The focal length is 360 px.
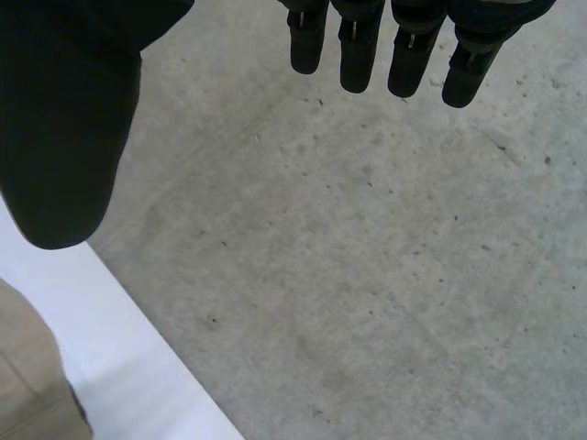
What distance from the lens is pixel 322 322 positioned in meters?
0.530

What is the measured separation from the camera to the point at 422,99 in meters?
0.541

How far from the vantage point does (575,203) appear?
50.2 cm

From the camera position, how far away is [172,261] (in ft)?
1.861

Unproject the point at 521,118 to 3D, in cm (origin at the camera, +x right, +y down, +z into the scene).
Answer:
(33.6, -14.3, 52.1)

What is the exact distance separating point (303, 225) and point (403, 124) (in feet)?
0.703

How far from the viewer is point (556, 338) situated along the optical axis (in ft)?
1.606

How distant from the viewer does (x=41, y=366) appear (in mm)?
342

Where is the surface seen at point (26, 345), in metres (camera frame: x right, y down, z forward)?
(-0.256, 0.124, 0.347)

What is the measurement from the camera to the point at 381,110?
547 mm

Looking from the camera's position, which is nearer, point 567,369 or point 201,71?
point 567,369

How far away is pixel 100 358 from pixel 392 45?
586 millimetres

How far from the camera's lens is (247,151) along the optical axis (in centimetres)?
56.7

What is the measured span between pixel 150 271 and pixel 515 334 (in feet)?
1.784

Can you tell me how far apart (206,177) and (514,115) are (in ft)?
1.538

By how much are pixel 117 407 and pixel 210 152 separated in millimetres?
366

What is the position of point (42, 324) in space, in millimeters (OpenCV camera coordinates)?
(-264, 114, 381)

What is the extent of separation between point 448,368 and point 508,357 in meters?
0.083

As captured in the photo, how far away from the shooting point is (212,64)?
0.587m
